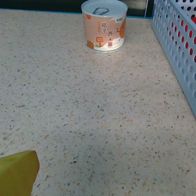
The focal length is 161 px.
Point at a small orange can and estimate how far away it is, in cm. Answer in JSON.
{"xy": [104, 25], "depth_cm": 24.6}
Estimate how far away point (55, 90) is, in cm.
22.0
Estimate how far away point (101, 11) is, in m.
0.250
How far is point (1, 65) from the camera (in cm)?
24.9
